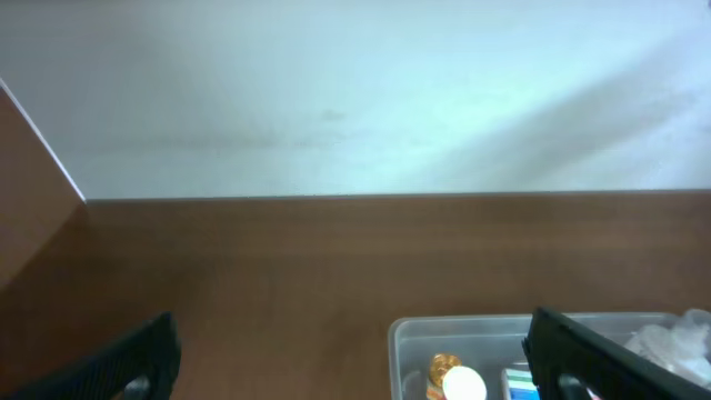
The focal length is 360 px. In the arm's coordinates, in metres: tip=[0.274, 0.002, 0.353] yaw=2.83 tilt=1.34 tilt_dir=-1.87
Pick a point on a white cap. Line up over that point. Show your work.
White cap: pixel (462, 382)
Where the gripper would land: below the image
Offset right in the image ~ 0.085 m
Offset up in the image ~ 0.085 m
Image right, in the arm's axes = (cos(yaw), sin(yaw)) = (cos(2.83), sin(2.83)) = (-0.952, 0.307)
Image up, in the arm's axes = (-sin(yaw), cos(yaw)) = (-0.307, -0.952)
Move = offset right * image right + offset up * image up = 0.085 * (-0.952, 0.307) + 0.085 * (-0.307, -0.952) = (-0.107, -0.055) m
Goal = tip + move = (0.274, 0.002) + (-0.107, -0.055) = (0.167, -0.053) m
Length of the move = sqrt((-0.107)**2 + (-0.055)**2) = 0.120 m
Lined up already (within 0.02 m)? 0.120 >= 0.02, so no
